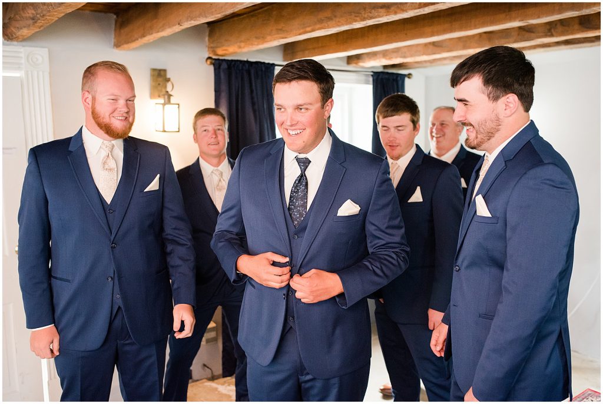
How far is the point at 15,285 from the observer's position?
11.9 feet

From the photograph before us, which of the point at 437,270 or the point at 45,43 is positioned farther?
the point at 45,43

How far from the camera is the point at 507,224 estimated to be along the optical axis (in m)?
1.61

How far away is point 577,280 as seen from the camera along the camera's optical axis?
4.98 metres

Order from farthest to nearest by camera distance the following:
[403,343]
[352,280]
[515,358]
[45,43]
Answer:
[45,43], [403,343], [352,280], [515,358]

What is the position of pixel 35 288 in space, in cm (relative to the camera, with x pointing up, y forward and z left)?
(-37, 218, 113)

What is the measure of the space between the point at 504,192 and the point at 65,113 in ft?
10.5

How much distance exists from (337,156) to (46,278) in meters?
1.35

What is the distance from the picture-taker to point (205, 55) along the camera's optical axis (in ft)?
14.4

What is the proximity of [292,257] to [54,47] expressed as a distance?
8.99 ft

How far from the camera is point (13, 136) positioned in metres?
3.56

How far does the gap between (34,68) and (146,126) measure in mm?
893

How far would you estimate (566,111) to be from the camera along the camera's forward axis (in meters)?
4.96

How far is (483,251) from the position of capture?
1.70 meters

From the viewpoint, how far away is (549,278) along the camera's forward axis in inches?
60.2

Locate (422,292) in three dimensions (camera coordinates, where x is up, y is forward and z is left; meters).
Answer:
(-0.48, 2.73, -0.64)

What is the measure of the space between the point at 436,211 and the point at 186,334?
1.37m

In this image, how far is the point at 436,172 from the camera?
272cm

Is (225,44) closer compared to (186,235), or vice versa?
(186,235)

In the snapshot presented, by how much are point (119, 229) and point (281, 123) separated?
86 cm

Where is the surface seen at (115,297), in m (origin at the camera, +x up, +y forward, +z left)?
(-0.41, 2.22, 0.80)

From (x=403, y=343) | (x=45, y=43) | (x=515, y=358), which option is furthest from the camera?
(x=45, y=43)
